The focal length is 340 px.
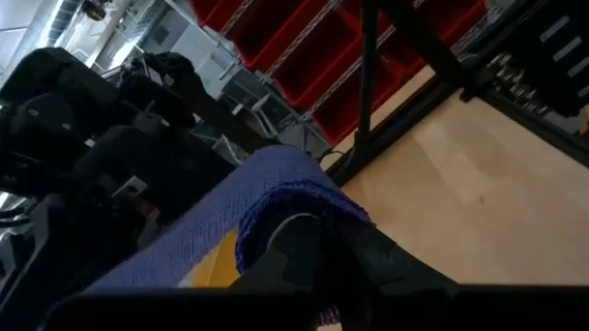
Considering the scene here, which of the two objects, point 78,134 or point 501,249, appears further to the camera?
point 501,249

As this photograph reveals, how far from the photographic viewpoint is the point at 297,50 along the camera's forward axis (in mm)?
1895

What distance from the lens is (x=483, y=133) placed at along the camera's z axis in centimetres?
48.2

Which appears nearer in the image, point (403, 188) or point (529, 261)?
point (529, 261)

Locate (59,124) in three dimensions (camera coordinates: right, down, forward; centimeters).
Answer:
(-15.1, -2.6, 21.4)

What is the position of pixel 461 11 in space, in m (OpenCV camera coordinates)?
(0.887, -0.818, 1.752)

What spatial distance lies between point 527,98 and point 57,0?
4.168m

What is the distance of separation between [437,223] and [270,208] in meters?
0.402

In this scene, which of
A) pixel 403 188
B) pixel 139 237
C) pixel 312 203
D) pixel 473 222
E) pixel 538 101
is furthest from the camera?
pixel 538 101

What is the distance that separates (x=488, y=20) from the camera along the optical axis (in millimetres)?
1757

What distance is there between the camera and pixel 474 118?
0.518 m

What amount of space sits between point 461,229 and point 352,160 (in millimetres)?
301

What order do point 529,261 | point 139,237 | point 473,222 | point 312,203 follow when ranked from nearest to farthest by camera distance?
point 312,203 → point 139,237 → point 529,261 → point 473,222

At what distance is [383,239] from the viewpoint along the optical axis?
0.253ft

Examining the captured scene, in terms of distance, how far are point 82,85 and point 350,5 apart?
1870mm

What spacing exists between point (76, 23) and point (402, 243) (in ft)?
16.319

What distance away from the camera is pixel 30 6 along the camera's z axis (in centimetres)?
333.1

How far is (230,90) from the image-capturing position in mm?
3308

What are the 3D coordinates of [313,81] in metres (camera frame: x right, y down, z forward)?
(0.110, -0.496, 1.965)

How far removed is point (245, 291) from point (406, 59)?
2075 millimetres

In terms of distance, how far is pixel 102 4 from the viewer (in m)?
4.107

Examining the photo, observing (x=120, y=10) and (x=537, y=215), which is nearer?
(x=537, y=215)

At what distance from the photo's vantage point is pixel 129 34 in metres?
4.497
